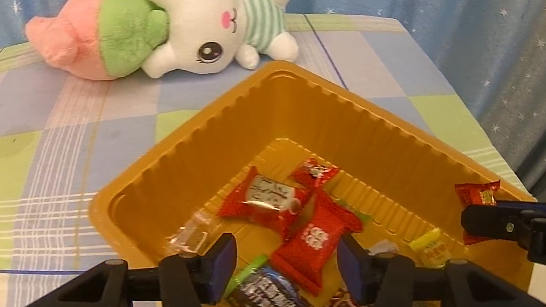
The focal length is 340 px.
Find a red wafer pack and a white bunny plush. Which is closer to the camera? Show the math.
Red wafer pack: pixel (270, 204), depth ≈ 24.1 cm
White bunny plush: pixel (220, 20), depth ≈ 34.1 cm
Depths: 24.1 < 34.1
Closer: red wafer pack
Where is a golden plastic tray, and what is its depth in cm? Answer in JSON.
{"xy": [285, 115], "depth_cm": 31.0}
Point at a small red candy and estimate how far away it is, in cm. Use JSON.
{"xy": [310, 174], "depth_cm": 27.6}
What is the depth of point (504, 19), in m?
0.579
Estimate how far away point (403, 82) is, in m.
0.411
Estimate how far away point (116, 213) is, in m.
0.195
